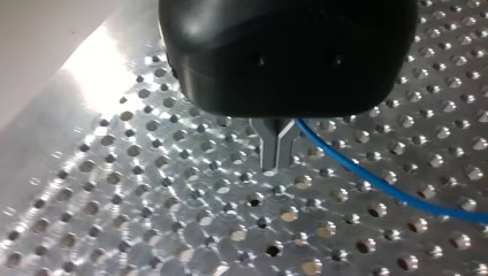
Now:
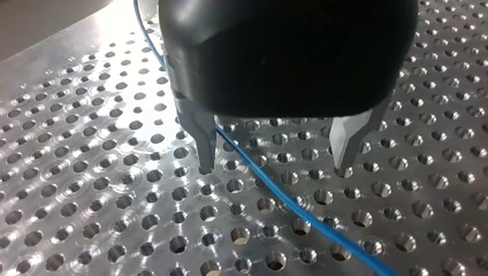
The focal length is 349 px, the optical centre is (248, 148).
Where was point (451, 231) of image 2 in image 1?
out of view
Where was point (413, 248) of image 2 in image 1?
out of view
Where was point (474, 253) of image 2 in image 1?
out of view
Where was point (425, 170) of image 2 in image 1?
out of view
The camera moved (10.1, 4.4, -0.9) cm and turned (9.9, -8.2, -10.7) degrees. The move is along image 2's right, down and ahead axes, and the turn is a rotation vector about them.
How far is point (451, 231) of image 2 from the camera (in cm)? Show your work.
Same point in image 1: out of view, so can't triangulate
Depth by eye ≈ 15.5 cm
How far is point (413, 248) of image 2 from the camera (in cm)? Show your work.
Same point in image 1: out of view, so can't triangulate
Depth by eye ≈ 15.2 cm
